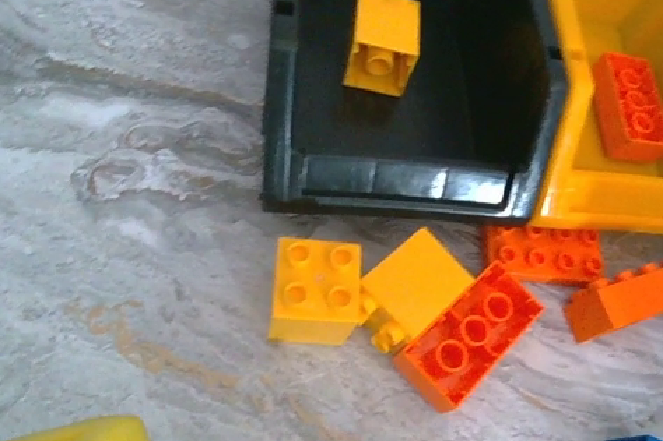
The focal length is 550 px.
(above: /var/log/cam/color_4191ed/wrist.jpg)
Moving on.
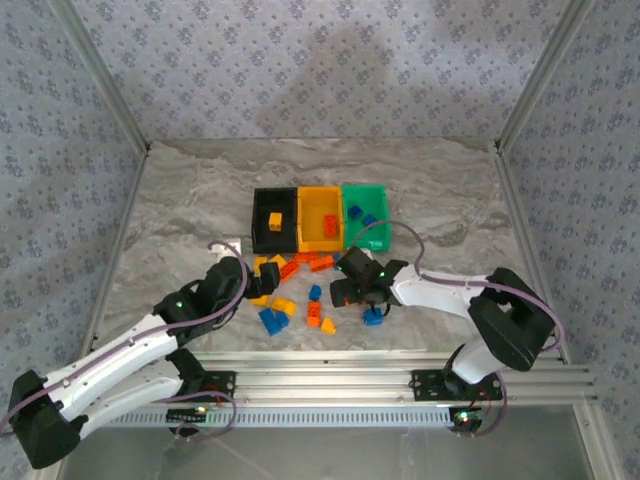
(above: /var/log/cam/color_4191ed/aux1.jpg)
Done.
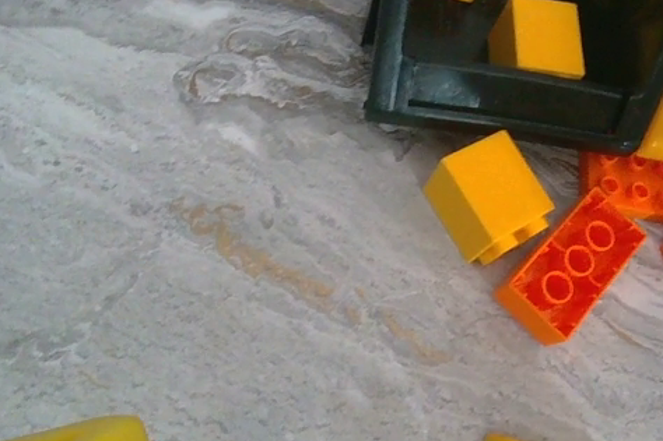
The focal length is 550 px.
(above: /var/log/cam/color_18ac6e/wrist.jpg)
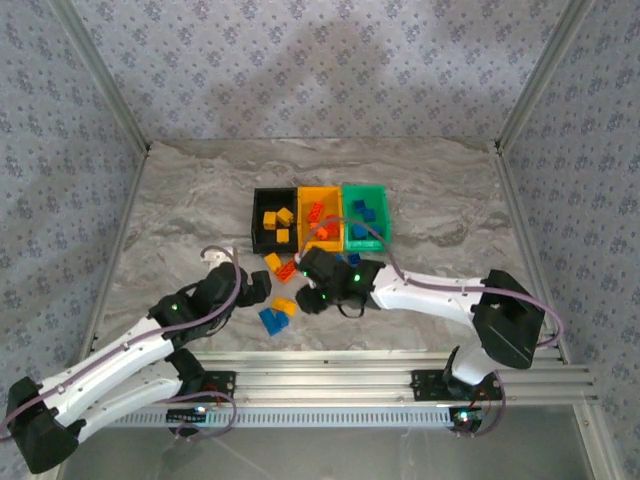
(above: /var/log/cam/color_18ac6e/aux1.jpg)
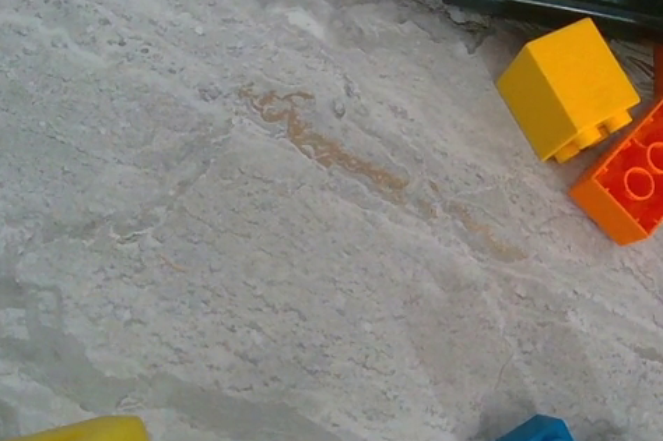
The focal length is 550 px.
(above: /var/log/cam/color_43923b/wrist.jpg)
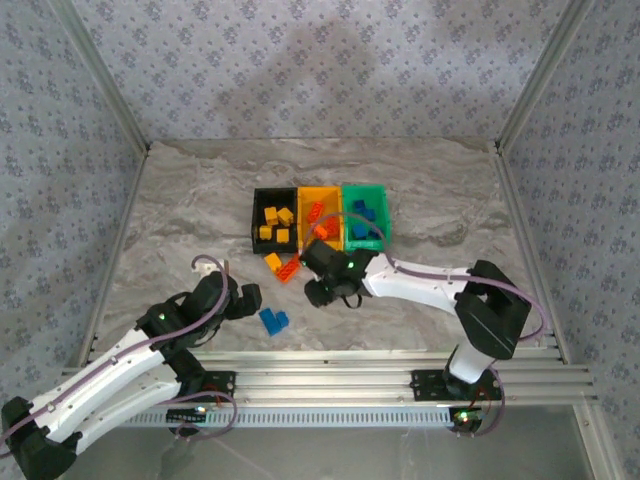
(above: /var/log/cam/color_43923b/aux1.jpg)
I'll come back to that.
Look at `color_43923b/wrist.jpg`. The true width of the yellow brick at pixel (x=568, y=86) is 43 mm.
